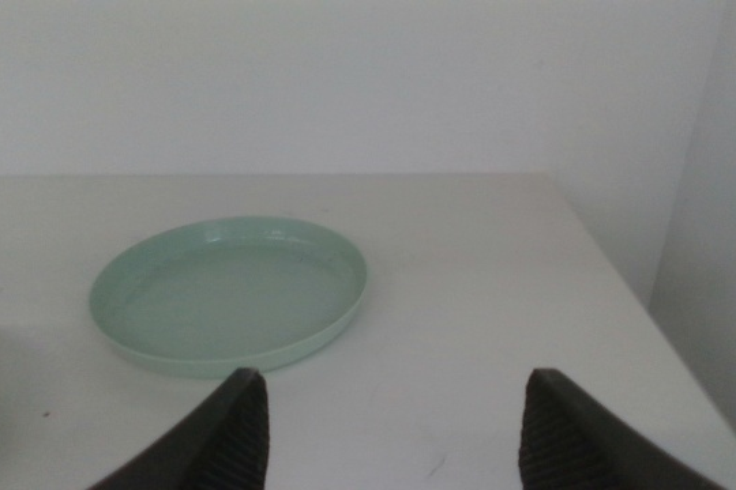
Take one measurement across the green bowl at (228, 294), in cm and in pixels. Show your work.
Actual size ≈ 18.4 cm
Edges: (95, 319), (366, 274)
Size in pixels = √((366 − 95)² + (319 − 274)²) = 275 px
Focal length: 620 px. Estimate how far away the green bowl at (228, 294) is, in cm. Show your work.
Depth = focal length × actual size ÷ size in pixels = 620 × 18.4 ÷ 275 = 41.5 cm
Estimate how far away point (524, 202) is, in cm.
58.8
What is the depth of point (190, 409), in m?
0.35
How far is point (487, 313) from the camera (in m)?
0.42
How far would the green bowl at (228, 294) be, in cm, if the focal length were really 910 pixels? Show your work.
Depth = focal length × actual size ÷ size in pixels = 910 × 18.4 ÷ 275 = 60.9 cm
